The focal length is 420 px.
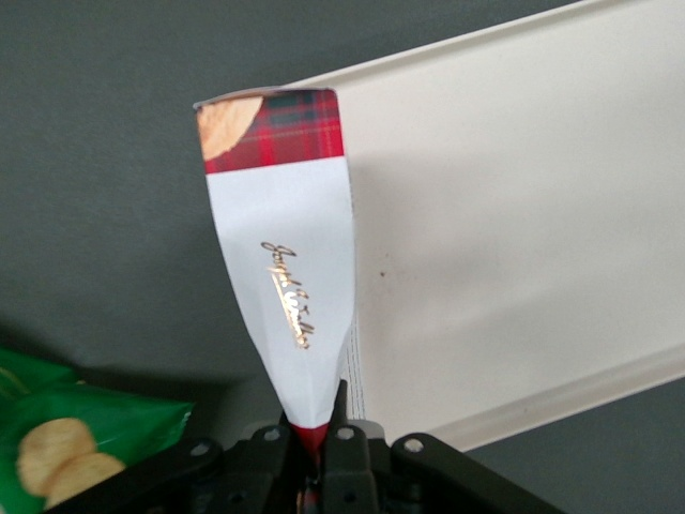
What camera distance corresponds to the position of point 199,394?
277 mm

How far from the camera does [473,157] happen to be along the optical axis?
27.4cm

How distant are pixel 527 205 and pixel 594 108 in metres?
0.08

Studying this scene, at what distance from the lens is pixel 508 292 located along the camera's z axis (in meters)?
0.29

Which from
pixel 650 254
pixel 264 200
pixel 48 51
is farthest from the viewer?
pixel 650 254

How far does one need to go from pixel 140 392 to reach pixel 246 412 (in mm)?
71

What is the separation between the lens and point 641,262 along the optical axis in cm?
29.7

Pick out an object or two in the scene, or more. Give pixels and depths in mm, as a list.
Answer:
- crisp bag [75,434]: 211 mm

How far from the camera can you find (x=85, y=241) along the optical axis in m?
0.26

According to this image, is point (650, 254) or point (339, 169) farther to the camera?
point (650, 254)

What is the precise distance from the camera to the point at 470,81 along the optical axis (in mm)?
267

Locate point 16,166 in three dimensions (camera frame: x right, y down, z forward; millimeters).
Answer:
(-198, -58, 249)

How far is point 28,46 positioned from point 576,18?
338mm

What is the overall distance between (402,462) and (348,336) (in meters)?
0.04

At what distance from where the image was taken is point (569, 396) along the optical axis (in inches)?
12.02

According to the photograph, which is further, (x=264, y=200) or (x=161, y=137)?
(x=161, y=137)

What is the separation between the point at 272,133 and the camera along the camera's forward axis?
11.8cm

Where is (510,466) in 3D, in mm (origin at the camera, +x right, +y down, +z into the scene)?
(123, 152, 309)
